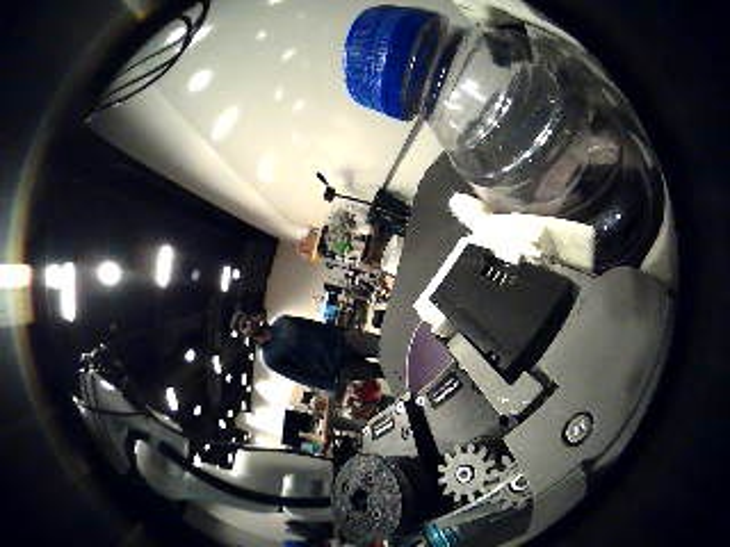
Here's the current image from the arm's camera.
The point at 420,384 and the point at 245,178: which one is nearer to the camera? point at 420,384
Which is the closer of the two, the point at 320,149 or the point at 295,270? point at 320,149
What is the distance between the camera and the point at 238,158 (centimetres)? Digits only. 104
I'd like to know which is nearer the camera: the point at 311,338 or the point at 388,363. point at 388,363
Between the point at 311,338 and the point at 238,158, how far is it (centimetres)? Digits only. 149
Quick check: how far is the point at 295,270 from the point at 420,384 (centimetres)? Digits only. 675
